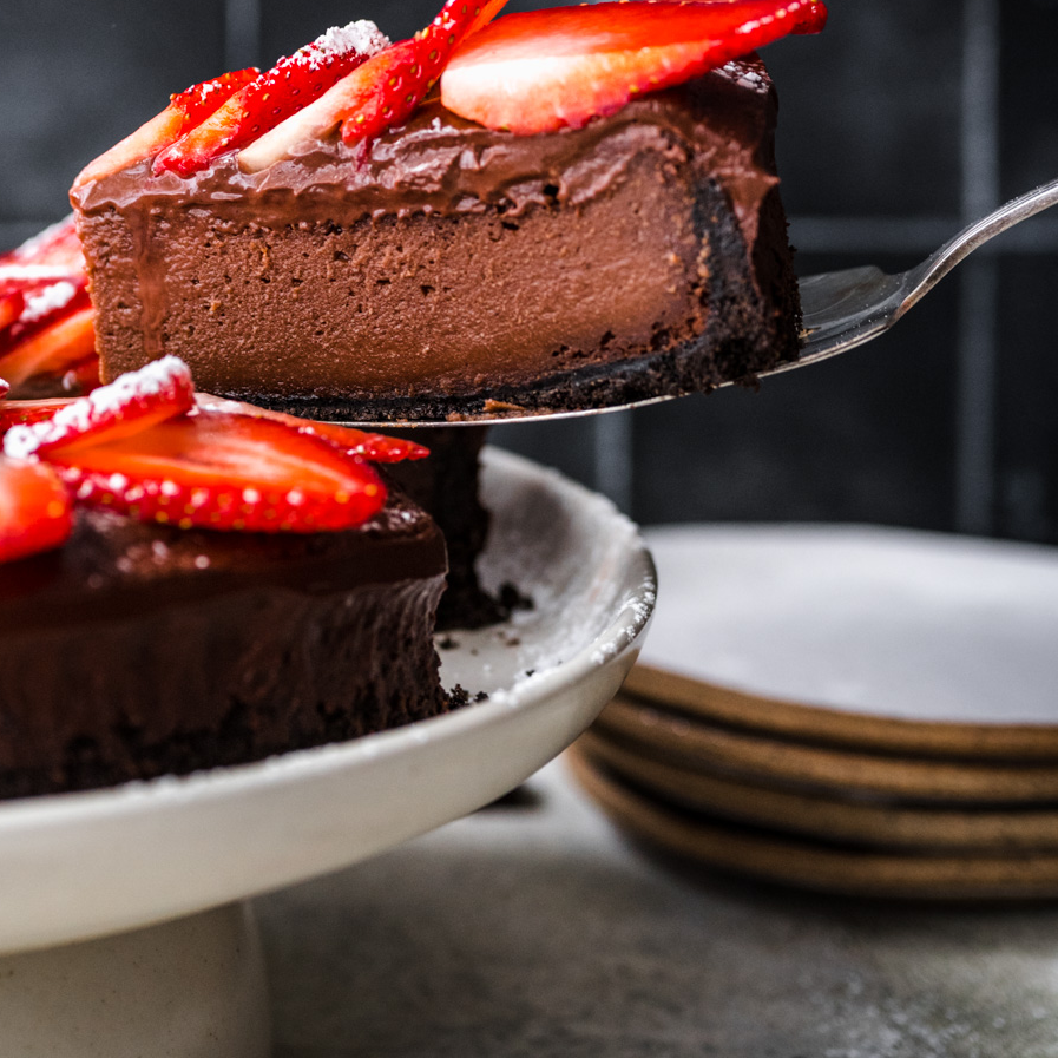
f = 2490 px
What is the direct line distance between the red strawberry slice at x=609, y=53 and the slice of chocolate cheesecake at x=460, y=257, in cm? Close to 3.9 centimeters.
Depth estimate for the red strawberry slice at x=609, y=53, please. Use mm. Looks like 326 millimeters.
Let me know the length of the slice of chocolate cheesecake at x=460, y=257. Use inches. About 3.8 inches, I think.
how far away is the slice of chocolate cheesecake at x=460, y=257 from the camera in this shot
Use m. 0.347 meters, roughly.
